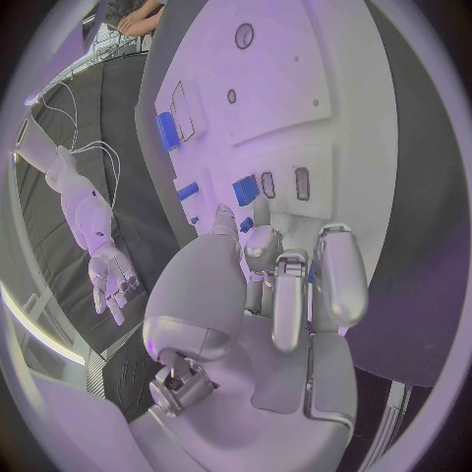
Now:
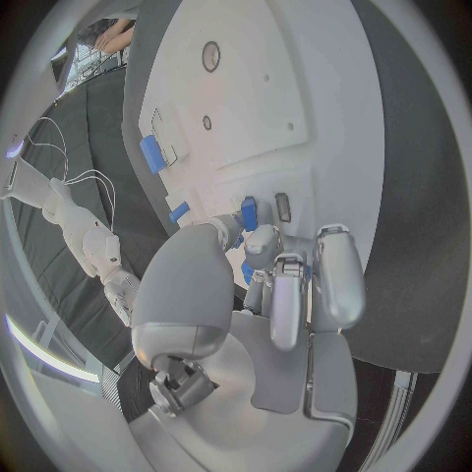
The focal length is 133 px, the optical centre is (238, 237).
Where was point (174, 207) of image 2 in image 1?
[181, 187]
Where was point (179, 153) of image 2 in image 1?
[197, 128]
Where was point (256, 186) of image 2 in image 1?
[275, 161]
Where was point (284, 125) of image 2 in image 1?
[310, 101]
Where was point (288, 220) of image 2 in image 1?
[306, 198]
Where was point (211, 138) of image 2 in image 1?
[234, 111]
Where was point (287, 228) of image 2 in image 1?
[304, 207]
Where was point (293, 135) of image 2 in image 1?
[318, 110]
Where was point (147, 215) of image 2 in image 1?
[151, 203]
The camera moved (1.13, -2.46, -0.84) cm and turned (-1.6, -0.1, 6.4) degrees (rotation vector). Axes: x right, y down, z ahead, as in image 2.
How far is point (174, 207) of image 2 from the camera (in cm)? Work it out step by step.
Match in image 1: (181, 187)
Lens distortion: too large to triangulate
Depth ≈ 29.6 cm
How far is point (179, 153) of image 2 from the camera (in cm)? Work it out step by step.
Match in image 1: (197, 128)
Lens distortion: too large to triangulate
Depth ≈ 15.6 cm
